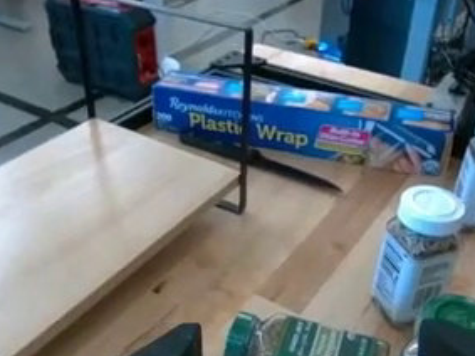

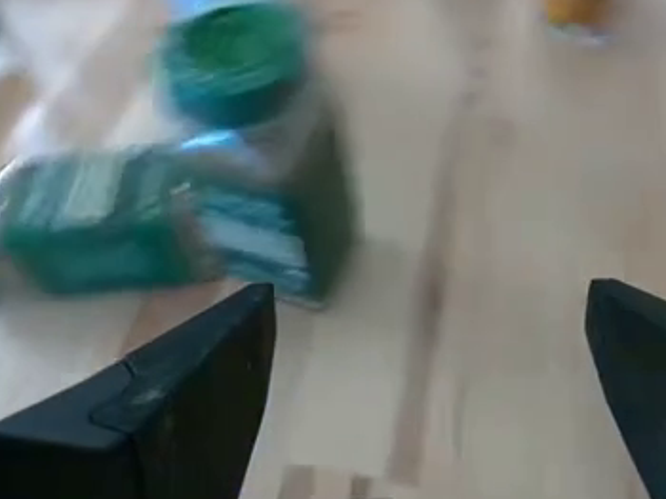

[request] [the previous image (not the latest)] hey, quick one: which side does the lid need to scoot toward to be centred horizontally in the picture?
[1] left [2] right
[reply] 1
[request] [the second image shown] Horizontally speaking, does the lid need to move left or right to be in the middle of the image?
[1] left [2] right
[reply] 2
